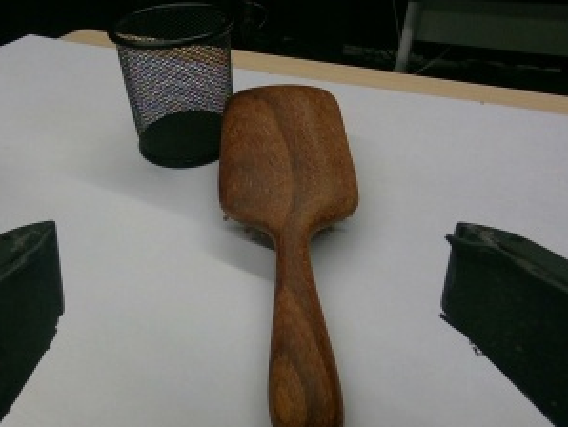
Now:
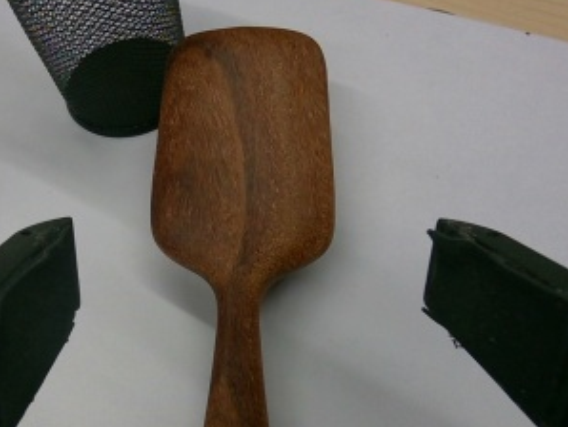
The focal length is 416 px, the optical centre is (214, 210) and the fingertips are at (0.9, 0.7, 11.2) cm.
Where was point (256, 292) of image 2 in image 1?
[305, 231]
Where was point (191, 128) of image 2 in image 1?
[247, 137]
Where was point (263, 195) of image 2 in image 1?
[305, 170]
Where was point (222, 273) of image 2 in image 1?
[278, 219]
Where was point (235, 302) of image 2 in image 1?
[291, 236]
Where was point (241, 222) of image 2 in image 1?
[290, 186]
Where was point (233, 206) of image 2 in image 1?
[283, 177]
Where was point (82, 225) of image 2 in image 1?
[153, 221]
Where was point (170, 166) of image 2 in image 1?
[233, 160]
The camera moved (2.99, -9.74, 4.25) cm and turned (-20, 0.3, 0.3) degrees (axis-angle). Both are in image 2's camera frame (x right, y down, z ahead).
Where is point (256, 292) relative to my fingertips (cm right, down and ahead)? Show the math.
Match in image 1: (305, 231)
Lens distortion: small
With the camera's turn undone = (305, 231) rotated by (20, -0.3, -0.3) degrees = (306, 81)
Disparity in y = 81 - 292 = -211 px
Pixels from centre = 81 - 210 = -129 px
Depth = (focal length · move down - pixels from centre · move ahead) / disparity = (416 · (-9.74) - (-129) · 4.25) / (-211) = (-4051.84 - (-548.25)) / (-211) = -3503.59 / (-211) = 16.6 cm
Right of the camera = (x - centre x) · depth / focal length = (256 - 214) · 16.6 / 416 = 1.7 cm
Down from the camera = (y - centre y) · depth / focal length = (292 - 210) · 16.6 / 416 = 3.3 cm
Offset = (right, down, depth) - fingertips = (1.7, 3.3, 16.6) - (0.9, 0.7, 11.2) = (0.8, 2.6, 5.4) cm
Would the fingertips close on that exact spot? no
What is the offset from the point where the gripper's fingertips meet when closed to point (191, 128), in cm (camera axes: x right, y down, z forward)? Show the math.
Match in image 1: (247, 137)
Lens distortion: small
With the camera's turn undone = (247, 137) rotated by (20, -0.3, -0.3) degrees = (248, -30)
Disparity in y = -30 - 128 = -158 px
Pixels from centre = -30 - 210 = -240 px
Depth = (focal length · move down - pixels from centre · move ahead) / disparity = (416 · (-9.74) - (-240) · 4.25) / (-158) = (-4051.84 - (-1020)) / (-158) = -3031.84 / (-158) = 19.2 cm
Right of the camera = (x - centre x) · depth / focal length = (191 - 214) · 19.2 / 416 = -1.1 cm
Down from the camera = (y - centre y) · depth / focal length = (128 - 210) · 19.2 / 416 = -3.8 cm
Offset = (right, down, depth) - fingertips = (-1.1, -3.8, 19.2) - (0.9, 0.7, 11.2) = (-2.0, -4.5, 8.0) cm
Would the fingertips close on that exact spot? no
